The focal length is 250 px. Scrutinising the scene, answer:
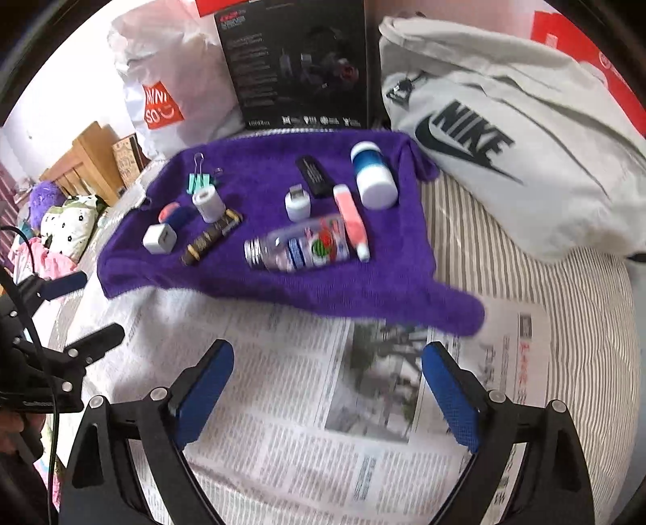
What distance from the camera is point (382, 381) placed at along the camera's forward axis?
0.16 metres

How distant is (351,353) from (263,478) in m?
0.12

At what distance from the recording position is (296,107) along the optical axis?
1.028ft

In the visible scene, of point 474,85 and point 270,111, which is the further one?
point 270,111

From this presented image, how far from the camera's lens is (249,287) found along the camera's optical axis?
0.18 metres

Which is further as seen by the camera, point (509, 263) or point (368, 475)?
point (509, 263)

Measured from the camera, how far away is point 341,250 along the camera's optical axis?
0.20m

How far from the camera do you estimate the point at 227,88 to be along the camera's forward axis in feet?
0.96

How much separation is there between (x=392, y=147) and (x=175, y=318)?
29.2cm

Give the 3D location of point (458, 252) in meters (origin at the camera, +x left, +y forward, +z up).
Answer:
(-0.123, 0.210, 0.021)

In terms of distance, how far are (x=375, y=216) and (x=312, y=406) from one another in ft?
0.58

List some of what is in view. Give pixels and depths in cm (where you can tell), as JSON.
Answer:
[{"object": "pink tube", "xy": [352, 221], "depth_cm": 21.5}, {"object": "clear bottle", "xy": [298, 246]}]

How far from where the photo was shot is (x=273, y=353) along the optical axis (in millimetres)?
180

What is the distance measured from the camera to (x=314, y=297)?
6.69 inches

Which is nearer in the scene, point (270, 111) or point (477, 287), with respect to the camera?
point (477, 287)

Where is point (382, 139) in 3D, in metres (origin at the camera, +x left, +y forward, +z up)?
(-0.063, 0.254, 0.158)

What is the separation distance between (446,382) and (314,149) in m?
0.29

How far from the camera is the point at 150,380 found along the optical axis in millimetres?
170
